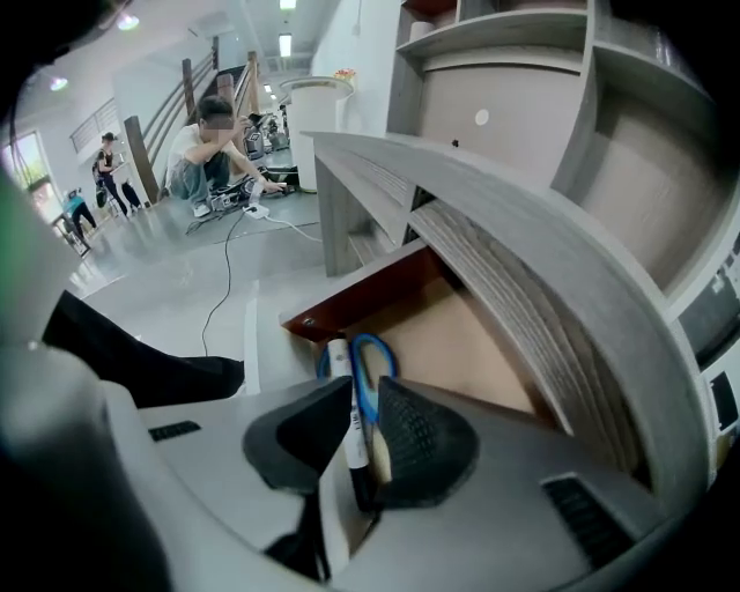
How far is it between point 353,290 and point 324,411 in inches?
3.46

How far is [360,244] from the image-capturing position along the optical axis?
2.507 ft

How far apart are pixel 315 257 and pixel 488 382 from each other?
0.99 meters

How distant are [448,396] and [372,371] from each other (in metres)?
0.09

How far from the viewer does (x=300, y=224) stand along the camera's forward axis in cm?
83.0

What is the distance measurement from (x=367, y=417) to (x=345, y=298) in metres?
0.11

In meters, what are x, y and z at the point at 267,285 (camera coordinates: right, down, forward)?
(-0.594, -0.042, 0.954)

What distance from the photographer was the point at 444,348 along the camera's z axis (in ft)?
0.46

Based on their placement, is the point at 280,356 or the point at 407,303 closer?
the point at 280,356

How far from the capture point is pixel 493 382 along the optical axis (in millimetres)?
113

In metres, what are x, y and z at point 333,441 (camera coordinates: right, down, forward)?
(-0.019, 0.084, 0.080)

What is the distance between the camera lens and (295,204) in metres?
0.99

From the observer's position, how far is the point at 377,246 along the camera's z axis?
73.5 cm

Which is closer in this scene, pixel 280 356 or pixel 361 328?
pixel 280 356

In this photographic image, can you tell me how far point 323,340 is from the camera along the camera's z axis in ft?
0.60

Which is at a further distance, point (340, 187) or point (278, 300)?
point (278, 300)

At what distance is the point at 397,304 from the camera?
173 mm

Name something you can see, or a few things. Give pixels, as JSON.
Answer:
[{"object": "person", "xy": [194, 162]}]
